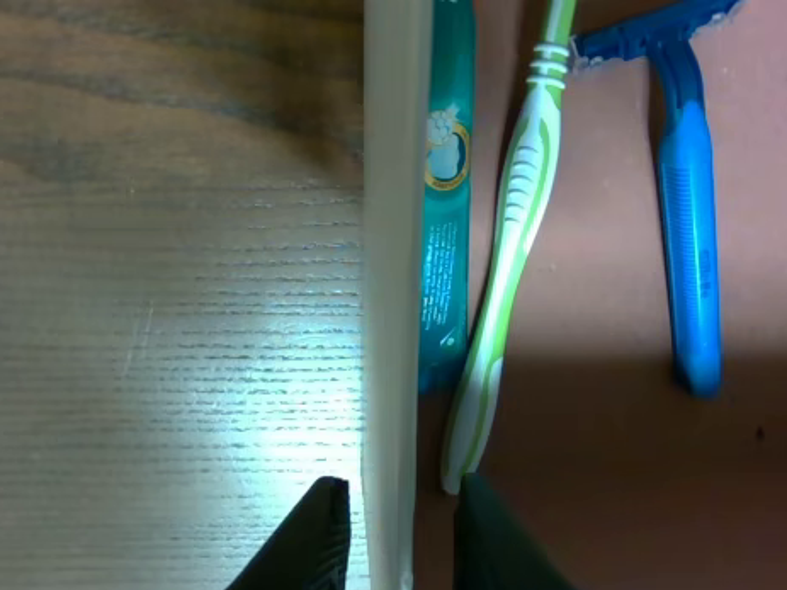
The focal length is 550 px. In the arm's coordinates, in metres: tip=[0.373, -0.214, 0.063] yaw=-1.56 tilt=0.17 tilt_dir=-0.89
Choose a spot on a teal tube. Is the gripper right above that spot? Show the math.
Teal tube: at (449, 121)
Going straight down, the gripper lands at: (352, 337)
Offset right in the image ≈ 0.025 m
Offset up in the image ≈ 0.061 m
Image right, in the arm's axes = (cos(yaw), sin(yaw)) = (cos(-1.56), sin(-1.56)) = (0.011, -1.000)
Image up, in the arm's axes = (-sin(yaw), cos(yaw)) = (1.000, 0.011)
Move = offset right × image right + offset up × image up = 0.025 × (0.011, -1.000) + 0.061 × (1.000, 0.011) = (0.061, -0.024) m
Goal = tip + move = (0.373, -0.214) + (0.061, -0.024) = (0.434, -0.238) m
Distance to move = √(0.061² + (-0.024)²) = 0.066 m
Lined up (within 0.02 m)? 0.066 ≥ 0.02, so no
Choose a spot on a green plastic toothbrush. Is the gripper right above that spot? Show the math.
Green plastic toothbrush: at (537, 133)
Going straight down, the gripper lands at: (352, 337)
Offset right in the image ≈ 0.049 m
Offset up in the image ≈ 0.057 m
Image right, in the arm's axes = (cos(yaw), sin(yaw)) = (cos(-1.56), sin(-1.56)) = (0.011, -1.000)
Image up, in the arm's axes = (-sin(yaw), cos(yaw)) = (1.000, 0.011)
Move = offset right × image right + offset up × image up = 0.049 × (0.011, -1.000) + 0.057 × (1.000, 0.011) = (0.058, -0.048) m
Goal = tip + move = (0.373, -0.214) + (0.058, -0.048) = (0.431, -0.262) m
Distance to move = √(0.058² + (-0.048)²) = 0.075 m
Lined up (within 0.02 m)? 0.075 ≥ 0.02, so no
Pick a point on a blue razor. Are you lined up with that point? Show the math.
Blue razor: at (653, 34)
Going straight down, the gripper lands at: (352, 337)
Offset right in the image ≈ 0.076 m
Offset up in the image ≈ 0.082 m
Image right, in the arm's axes = (cos(yaw), sin(yaw)) = (cos(-1.56), sin(-1.56)) = (0.011, -1.000)
Image up, in the arm's axes = (-sin(yaw), cos(yaw)) = (1.000, 0.011)
Move = offset right × image right + offset up × image up = 0.076 × (0.011, -1.000) + 0.082 × (1.000, 0.011) = (0.083, -0.075) m
Goal = tip + move = (0.373, -0.214) + (0.083, -0.075) = (0.456, -0.289) m
Distance to move = √(0.083² + (-0.075)²) = 0.112 m
Lined up (within 0.02 m)? 0.112 ≥ 0.02, so no
